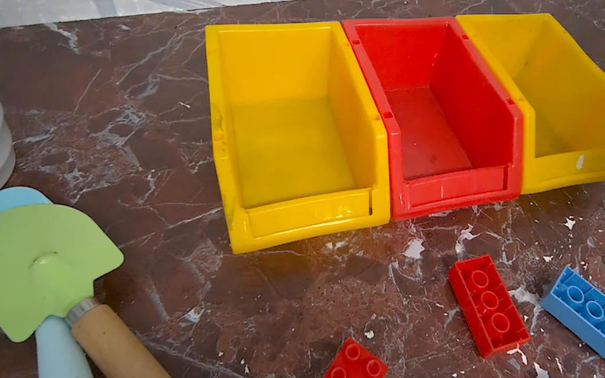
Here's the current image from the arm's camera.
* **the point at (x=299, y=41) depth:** 365 millimeters
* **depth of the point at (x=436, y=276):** 305 millimeters
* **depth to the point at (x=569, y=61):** 366 millimeters
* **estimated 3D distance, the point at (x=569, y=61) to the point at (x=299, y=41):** 277 millimeters
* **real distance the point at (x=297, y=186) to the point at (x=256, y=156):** 48 millimeters
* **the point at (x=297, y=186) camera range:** 351 millimeters
